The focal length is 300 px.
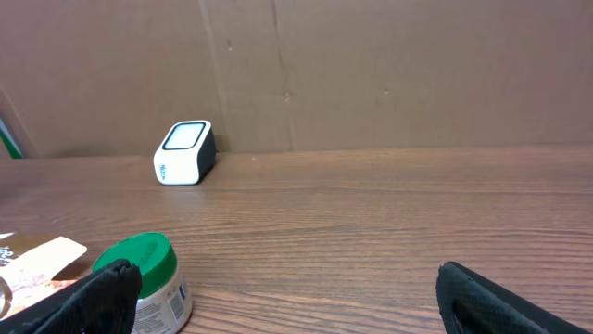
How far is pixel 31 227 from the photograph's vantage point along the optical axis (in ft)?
1.618

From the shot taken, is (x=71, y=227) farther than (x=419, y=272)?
Yes

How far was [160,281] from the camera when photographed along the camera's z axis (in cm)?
25.8

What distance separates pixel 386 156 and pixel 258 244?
0.311 meters

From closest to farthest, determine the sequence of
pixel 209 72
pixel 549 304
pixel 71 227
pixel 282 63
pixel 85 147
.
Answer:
pixel 549 304, pixel 71 227, pixel 282 63, pixel 209 72, pixel 85 147

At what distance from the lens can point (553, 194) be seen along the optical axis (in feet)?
1.326

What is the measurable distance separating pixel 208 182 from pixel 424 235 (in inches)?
15.03

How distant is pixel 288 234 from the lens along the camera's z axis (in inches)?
15.70

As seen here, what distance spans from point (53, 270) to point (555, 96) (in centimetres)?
77.6

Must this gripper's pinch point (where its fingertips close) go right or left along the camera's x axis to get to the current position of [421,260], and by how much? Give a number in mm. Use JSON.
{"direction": "right", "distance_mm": 140}

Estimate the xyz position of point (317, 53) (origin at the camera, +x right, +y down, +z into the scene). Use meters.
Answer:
(0.043, -0.207, 0.554)

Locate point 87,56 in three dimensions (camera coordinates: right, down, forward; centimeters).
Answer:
(-46.6, -24.7, 67.2)

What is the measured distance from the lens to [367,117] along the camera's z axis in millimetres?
588

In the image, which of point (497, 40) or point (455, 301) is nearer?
point (455, 301)

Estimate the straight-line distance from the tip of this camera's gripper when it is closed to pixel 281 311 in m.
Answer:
0.226

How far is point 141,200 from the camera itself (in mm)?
533

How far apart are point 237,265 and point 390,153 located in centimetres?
36.6

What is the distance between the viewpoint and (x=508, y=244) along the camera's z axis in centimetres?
33.4

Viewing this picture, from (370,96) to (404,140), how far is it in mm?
113

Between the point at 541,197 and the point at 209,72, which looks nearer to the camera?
the point at 541,197

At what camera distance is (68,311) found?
6.6 cm

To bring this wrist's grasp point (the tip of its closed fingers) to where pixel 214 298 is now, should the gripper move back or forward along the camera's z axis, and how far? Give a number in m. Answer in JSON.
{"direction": "forward", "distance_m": 0.223}

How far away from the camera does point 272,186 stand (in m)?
0.519

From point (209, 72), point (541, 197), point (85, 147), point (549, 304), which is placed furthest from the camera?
point (85, 147)

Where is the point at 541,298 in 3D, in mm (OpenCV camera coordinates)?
(225, 121, 271)

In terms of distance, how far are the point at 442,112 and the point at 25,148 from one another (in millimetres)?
1096

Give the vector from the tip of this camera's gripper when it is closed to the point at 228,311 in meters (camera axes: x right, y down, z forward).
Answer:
(-0.066, 0.111, 0.206)
